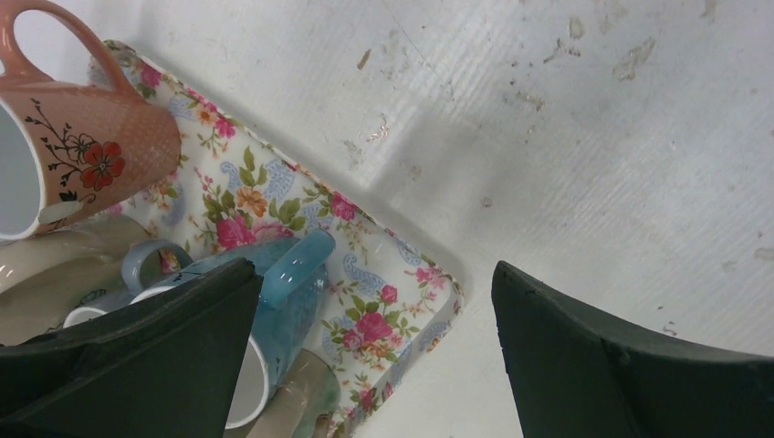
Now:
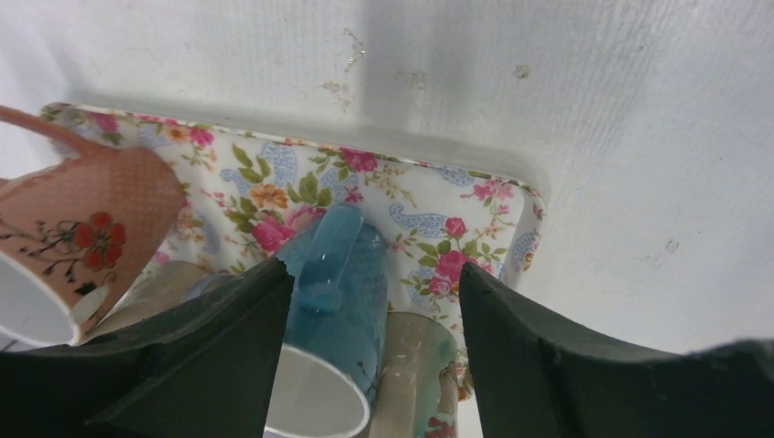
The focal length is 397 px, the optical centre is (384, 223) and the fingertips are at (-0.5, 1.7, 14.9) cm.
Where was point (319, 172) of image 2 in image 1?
[305, 202]
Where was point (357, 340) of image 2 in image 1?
[283, 341]
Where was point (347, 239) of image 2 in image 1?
[318, 257]
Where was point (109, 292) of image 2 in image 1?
[79, 209]
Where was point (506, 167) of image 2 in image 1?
[448, 263]
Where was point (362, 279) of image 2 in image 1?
[299, 305]
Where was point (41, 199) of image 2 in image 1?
[77, 108]
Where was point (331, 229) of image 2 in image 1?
[312, 244]
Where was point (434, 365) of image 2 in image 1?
[318, 407]
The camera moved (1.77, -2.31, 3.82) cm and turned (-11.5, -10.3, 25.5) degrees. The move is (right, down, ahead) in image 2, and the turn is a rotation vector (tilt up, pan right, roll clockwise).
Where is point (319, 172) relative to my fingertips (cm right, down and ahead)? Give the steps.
Match in image 1: (305, 202)
Lens distortion: small
With the camera's turn undone = (305, 202) rotated by (11.5, 10.3, -25.5) degrees = (355, 145)
Shift in x = 355 − 319 = 36 px
Pixels from centre = 355 − 384 = -29 px
Depth = (focal length × move right − pixels from centre × move ahead) / shift = (397 × 1.77 − (-29) × 3.82) / 36 = (702.69 − (-110.78)) / 36 = 813.47 / 36 = 22.6 cm
Right of the camera = (x − centre x) × depth / focal length = (319 − 384) × 22.6 / 397 = -3.7 cm
Down from the camera = (y − centre y) × depth / focal length = (172 − 223) × 22.6 / 397 = -2.9 cm
Offset = (right, down, depth) − fingertips = (-3.7, -2.9, 22.6) − (-0.5, 1.7, 14.9) = (-3.2, -4.6, 7.7) cm
Between the fingers? no
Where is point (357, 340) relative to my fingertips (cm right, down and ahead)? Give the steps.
Match in image 1: (283, 341)
Lens distortion: small
With the camera's turn undone = (283, 341) rotated by (11.5, 10.3, -25.5) degrees = (397, 273)
Shift in y = 273 − 340 = -67 px
Pixels from centre = 273 − 223 = 50 px
Depth = (focal length × move down − pixels from centre × move ahead) / shift = (397 × (-2.31) − 50 × 3.82) / (-67) = (-917.07 − 191) / (-67) = -1108.07 / (-67) = 16.5 cm
Right of the camera = (x − centre x) × depth / focal length = (357 − 384) × 16.5 / 397 = -1.1 cm
Down from the camera = (y − centre y) × depth / focal length = (340 − 223) × 16.5 / 397 = 4.9 cm
Offset = (right, down, depth) − fingertips = (-1.1, 4.9, 16.5) − (-0.5, 1.7, 14.9) = (-0.6, 3.2, 1.6) cm
Between the fingers? no
